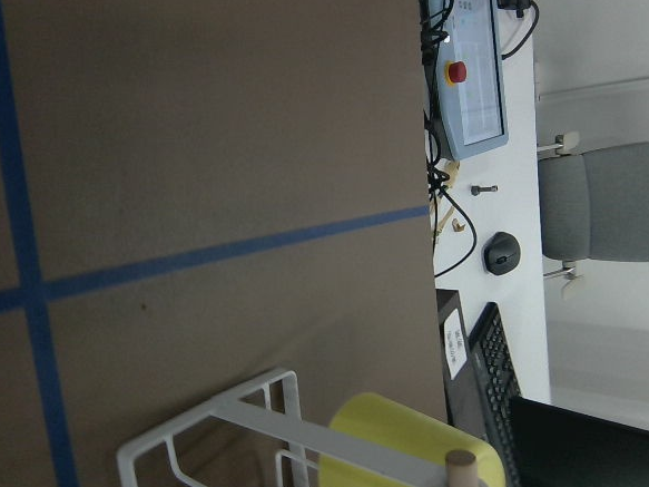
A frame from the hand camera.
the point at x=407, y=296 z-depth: 0.52 m
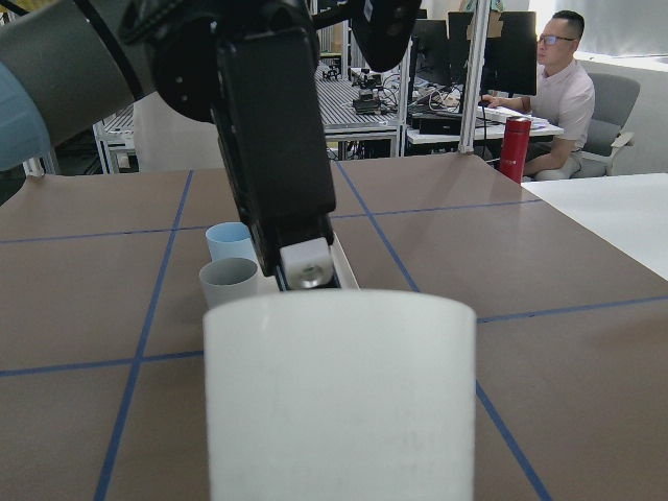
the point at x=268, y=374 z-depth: 0.14 m
